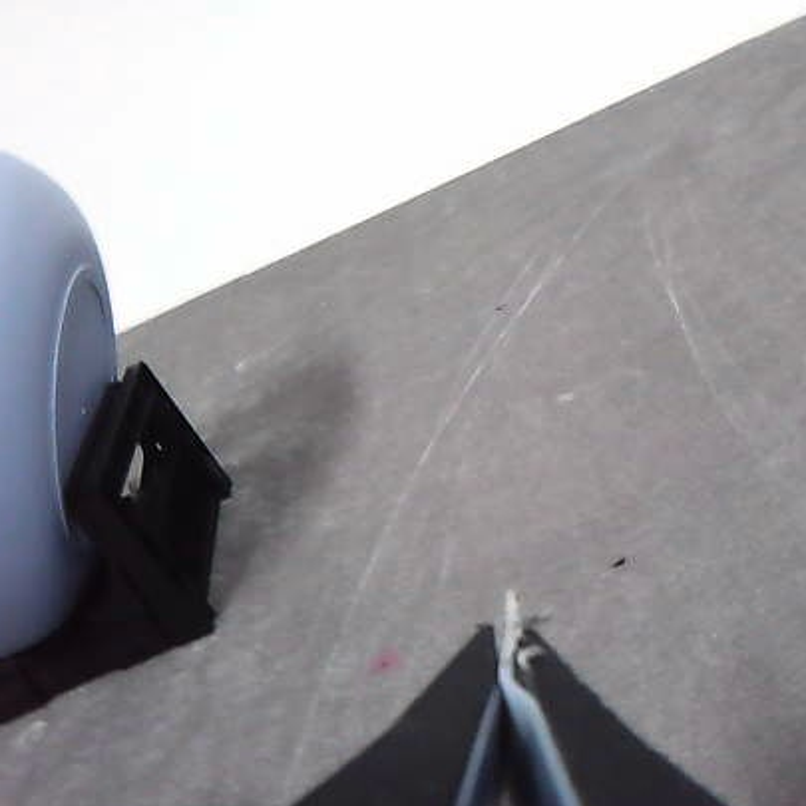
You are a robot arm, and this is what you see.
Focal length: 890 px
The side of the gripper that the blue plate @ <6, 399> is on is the left.
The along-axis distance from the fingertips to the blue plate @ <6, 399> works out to 16.4cm.
